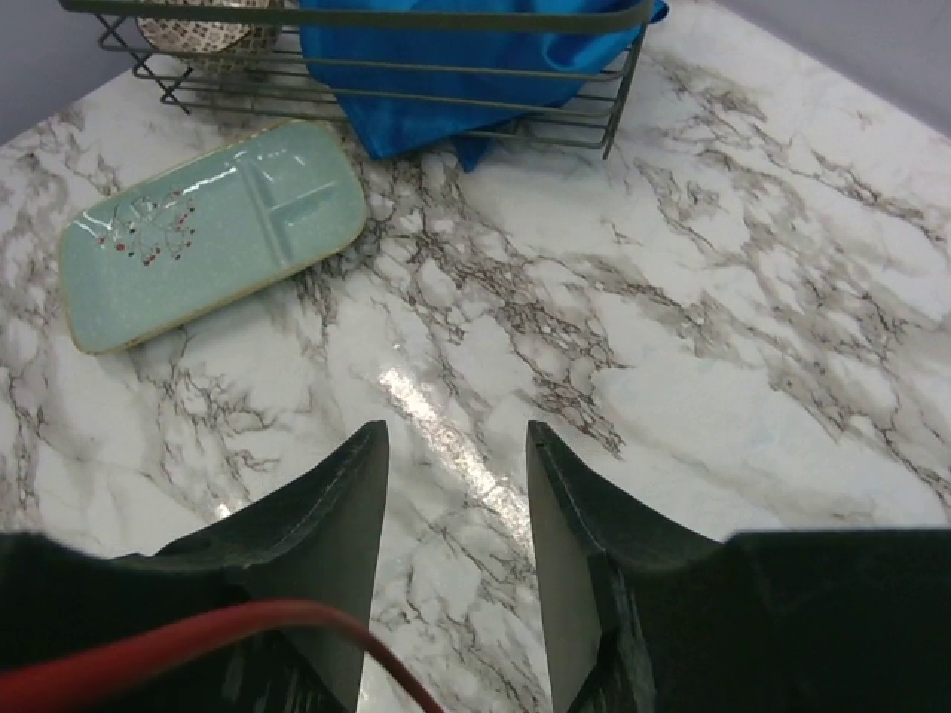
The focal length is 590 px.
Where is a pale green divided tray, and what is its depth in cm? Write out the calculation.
Pixel: (205, 233)
Edge pixels: (65, 296), (350, 169)
Size in the image = √((350 - 65)² + (296 - 169)²) = 312 px
True size ≈ 21.8 cm
Distance from the camera = focal length · true size / size in the image = 590 · 21.8 / 312 = 41.2 cm
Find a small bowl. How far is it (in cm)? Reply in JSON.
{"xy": [223, 40], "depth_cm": 42.2}
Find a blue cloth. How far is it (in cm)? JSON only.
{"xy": [391, 127], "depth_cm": 41.2}
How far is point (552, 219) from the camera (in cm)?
40.9
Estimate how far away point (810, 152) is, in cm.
40.7
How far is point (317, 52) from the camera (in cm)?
38.6
